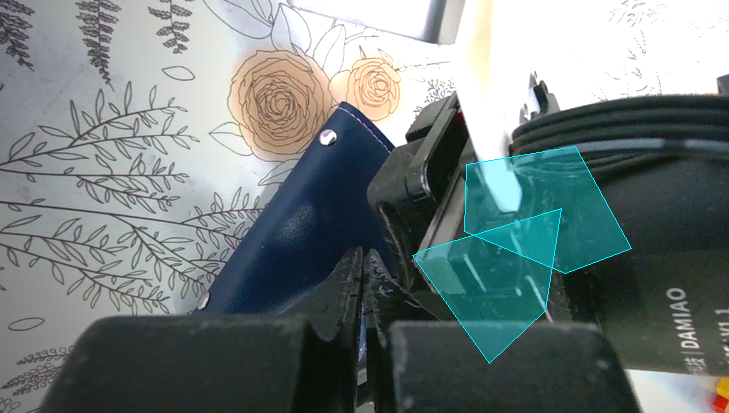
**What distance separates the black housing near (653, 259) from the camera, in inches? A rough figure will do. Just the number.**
3

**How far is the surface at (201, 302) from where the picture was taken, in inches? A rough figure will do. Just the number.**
5

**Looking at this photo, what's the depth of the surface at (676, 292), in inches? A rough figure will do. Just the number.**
3

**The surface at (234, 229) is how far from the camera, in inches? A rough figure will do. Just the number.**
5

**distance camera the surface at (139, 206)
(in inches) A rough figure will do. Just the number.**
5

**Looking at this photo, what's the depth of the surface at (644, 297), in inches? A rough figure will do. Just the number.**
3

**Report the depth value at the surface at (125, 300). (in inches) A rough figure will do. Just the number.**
5

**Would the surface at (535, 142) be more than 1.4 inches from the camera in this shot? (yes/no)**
Yes.

